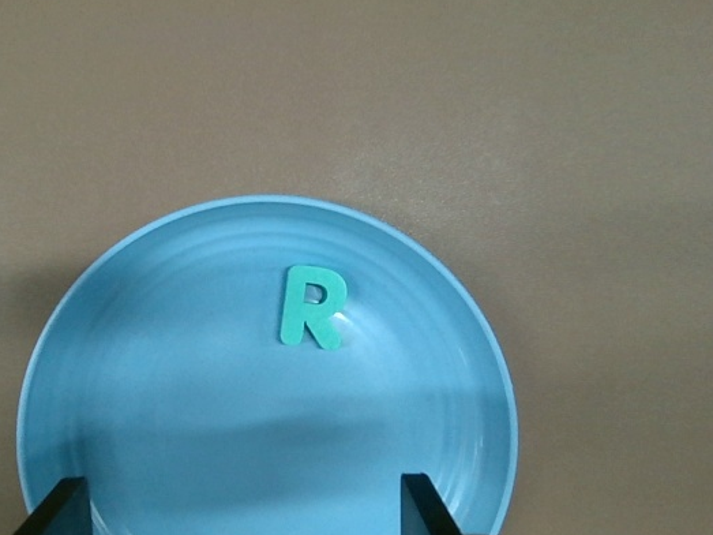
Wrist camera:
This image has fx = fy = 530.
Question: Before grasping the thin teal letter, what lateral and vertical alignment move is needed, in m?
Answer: 0.019 m to the right / 0.044 m up

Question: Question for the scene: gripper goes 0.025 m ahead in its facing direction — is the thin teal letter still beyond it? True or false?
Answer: true

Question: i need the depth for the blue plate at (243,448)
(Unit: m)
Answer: 0.227 m

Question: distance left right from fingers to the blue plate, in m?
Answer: 0.005 m to the left

